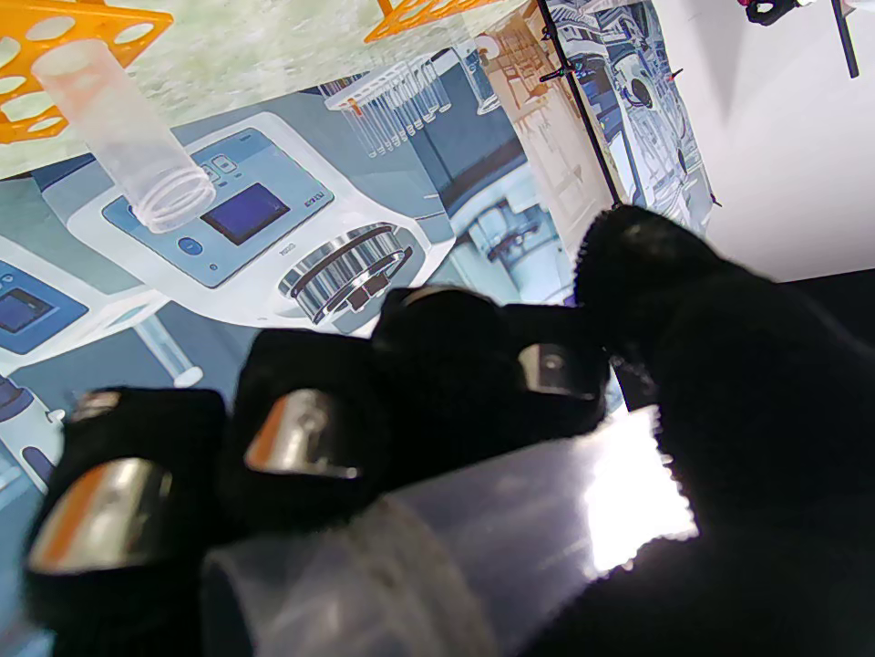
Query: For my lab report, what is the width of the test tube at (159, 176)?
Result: Around 28 mm.
